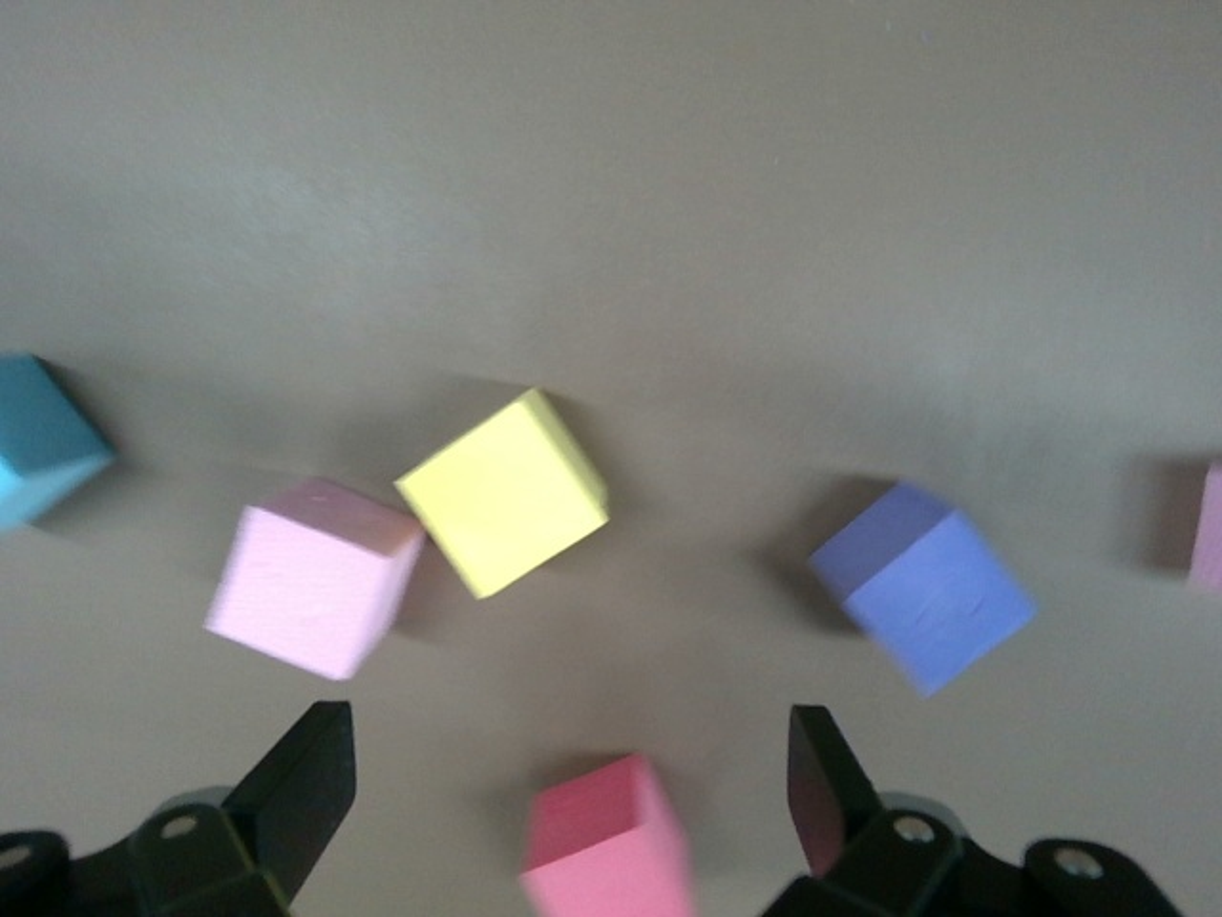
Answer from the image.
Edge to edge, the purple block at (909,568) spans 3.1 in.
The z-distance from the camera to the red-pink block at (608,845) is 13.2 in.
